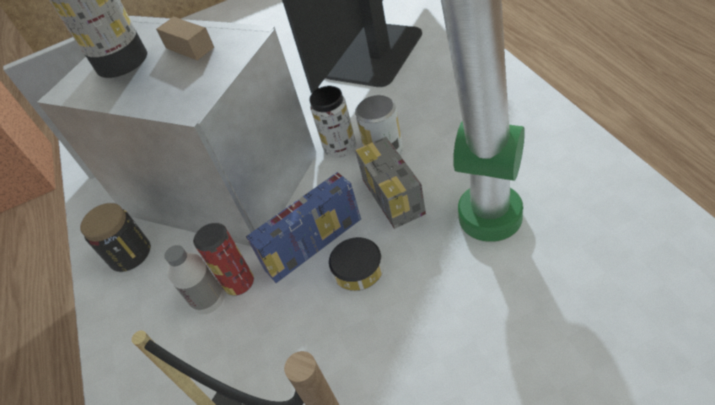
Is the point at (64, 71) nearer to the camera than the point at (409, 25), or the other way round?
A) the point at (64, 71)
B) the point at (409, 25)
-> A) the point at (64, 71)
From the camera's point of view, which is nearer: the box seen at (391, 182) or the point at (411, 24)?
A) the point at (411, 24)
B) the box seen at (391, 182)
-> B) the box seen at (391, 182)
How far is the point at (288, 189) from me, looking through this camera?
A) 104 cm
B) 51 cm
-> A) 104 cm
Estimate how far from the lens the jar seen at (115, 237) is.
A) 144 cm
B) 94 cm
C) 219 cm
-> B) 94 cm
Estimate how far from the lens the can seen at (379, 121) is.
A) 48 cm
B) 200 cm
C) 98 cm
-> C) 98 cm
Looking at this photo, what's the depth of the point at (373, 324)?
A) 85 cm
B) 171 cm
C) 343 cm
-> A) 85 cm
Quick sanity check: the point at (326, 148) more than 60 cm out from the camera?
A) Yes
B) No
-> A) Yes
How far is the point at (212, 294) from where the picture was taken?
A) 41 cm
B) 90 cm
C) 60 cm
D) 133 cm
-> B) 90 cm
